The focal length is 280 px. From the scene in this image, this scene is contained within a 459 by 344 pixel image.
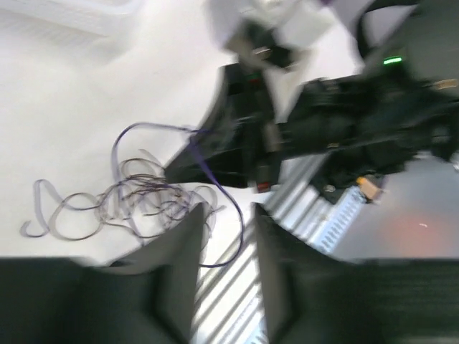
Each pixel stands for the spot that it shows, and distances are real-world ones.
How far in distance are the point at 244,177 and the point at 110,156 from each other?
0.244m

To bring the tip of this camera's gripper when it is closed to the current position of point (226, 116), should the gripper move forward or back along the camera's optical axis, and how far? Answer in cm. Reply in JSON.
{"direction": "forward", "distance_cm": 6.5}

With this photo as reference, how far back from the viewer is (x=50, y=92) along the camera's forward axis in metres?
0.385

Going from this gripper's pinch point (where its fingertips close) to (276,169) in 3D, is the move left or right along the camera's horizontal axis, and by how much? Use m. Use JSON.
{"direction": "right", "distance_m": 0.044}

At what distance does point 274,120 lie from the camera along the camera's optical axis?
0.609 feet

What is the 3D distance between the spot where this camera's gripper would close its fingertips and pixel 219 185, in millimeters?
103

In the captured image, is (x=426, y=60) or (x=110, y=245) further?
(x=110, y=245)

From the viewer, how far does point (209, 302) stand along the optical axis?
0.411 metres

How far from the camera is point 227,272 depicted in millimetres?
429

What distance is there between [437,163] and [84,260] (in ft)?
2.493

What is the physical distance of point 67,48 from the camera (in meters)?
0.399

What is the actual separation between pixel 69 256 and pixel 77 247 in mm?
15

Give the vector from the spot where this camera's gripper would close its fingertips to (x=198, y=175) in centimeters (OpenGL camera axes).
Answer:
(-1.8, 2.2, -9.5)

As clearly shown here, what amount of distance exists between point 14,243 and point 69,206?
7.4 centimetres

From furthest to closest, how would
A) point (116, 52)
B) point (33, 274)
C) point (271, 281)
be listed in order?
point (116, 52)
point (271, 281)
point (33, 274)

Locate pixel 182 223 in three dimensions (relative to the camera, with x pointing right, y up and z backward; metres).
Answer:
(-0.015, -0.017, -0.111)

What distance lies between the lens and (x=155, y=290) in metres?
0.054

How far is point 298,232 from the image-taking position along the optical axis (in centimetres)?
47.8

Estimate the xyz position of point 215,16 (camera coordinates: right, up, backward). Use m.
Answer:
(-0.009, 0.291, -0.483)

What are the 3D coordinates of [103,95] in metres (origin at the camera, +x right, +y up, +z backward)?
(-0.171, 0.126, -0.408)

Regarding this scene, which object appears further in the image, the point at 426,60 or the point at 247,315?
the point at 247,315

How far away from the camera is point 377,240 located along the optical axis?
1.766 ft

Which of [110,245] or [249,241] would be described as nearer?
[110,245]

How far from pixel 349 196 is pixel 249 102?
0.416m

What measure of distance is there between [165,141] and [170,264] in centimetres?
37.3

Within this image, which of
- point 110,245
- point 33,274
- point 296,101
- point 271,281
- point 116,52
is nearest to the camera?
point 33,274

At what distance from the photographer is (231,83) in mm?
210
